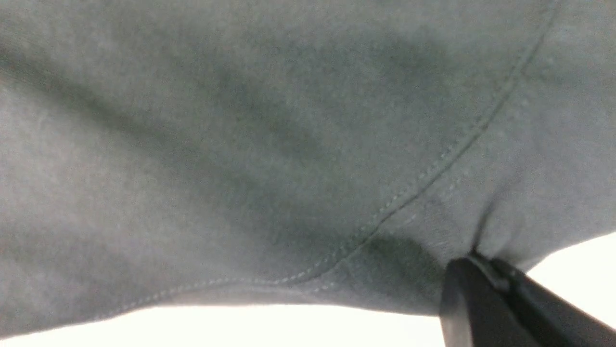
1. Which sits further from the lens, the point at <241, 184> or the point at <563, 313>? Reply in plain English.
It would be the point at <241, 184>.
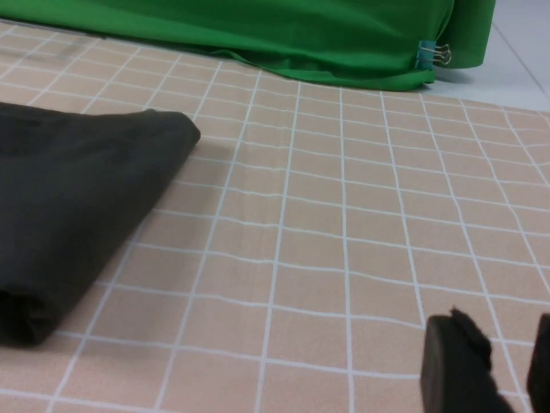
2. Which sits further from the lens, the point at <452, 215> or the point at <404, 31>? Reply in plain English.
It would be the point at <404, 31>.
